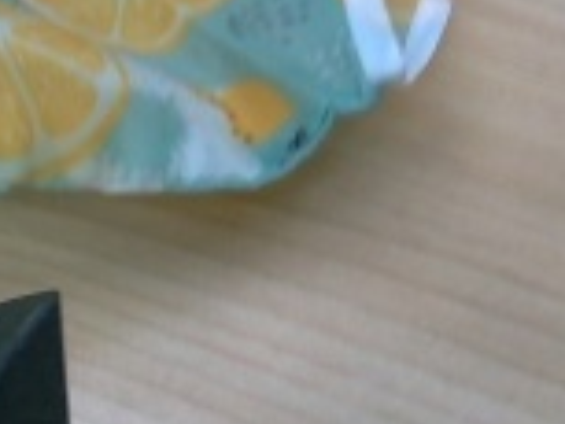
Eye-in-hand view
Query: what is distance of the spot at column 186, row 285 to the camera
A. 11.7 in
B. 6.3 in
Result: B
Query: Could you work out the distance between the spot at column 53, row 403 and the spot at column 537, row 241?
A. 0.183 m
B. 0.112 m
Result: B
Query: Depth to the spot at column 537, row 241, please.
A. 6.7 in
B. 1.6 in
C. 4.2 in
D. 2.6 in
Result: A
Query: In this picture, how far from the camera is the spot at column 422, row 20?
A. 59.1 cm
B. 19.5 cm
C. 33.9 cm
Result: B
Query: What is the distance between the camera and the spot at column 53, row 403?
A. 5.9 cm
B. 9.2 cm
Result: B
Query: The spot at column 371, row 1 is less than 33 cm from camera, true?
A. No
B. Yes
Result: B
